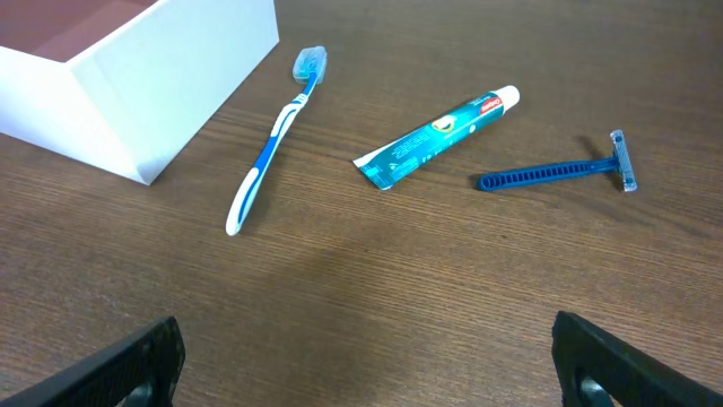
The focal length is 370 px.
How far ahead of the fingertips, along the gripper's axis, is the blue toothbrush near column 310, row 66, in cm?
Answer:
26.2cm
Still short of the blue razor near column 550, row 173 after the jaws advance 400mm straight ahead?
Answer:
No
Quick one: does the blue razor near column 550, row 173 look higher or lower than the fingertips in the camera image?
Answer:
Higher
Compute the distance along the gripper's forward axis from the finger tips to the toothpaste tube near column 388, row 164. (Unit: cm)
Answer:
17.0cm
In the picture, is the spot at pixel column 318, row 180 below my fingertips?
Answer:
No
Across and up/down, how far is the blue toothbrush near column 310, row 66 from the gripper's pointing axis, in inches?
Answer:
Left by 1.7in, up by 1.8in
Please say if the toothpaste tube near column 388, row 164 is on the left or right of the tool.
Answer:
Right
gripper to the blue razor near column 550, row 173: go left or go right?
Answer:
Right
